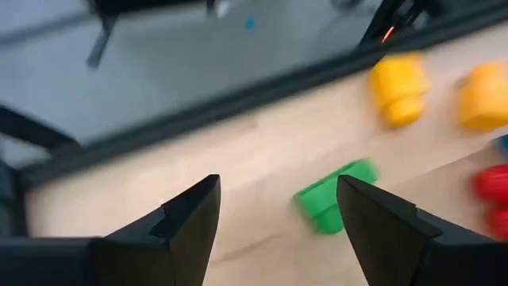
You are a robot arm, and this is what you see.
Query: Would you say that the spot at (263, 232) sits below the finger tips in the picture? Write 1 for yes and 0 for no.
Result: 1
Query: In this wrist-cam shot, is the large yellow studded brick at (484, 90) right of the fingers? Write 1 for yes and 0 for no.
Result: 1
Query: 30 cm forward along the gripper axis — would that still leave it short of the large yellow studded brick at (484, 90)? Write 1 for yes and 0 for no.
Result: 0
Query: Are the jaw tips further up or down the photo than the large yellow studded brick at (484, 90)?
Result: down
